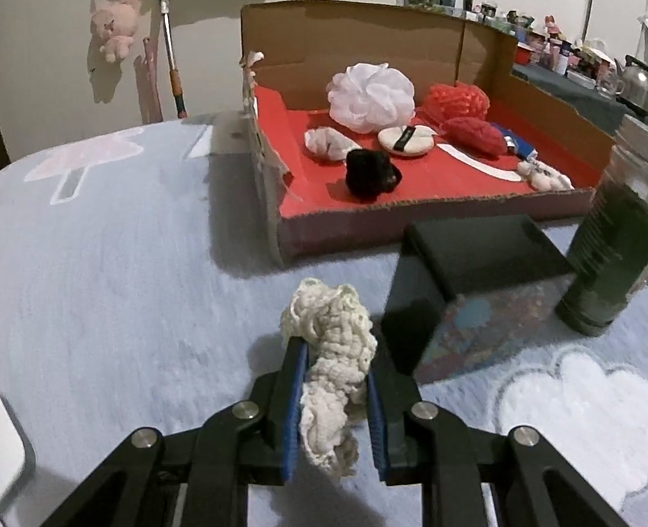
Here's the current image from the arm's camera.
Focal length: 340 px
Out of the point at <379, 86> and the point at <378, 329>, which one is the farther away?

The point at <379, 86>.

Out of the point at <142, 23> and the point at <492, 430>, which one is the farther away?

The point at <142, 23>.

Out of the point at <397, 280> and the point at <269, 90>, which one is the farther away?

The point at <269, 90>.

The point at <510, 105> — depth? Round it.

About 38 cm.

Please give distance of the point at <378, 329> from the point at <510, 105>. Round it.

About 41 cm.

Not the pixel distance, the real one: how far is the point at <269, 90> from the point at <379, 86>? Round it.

About 13 cm.

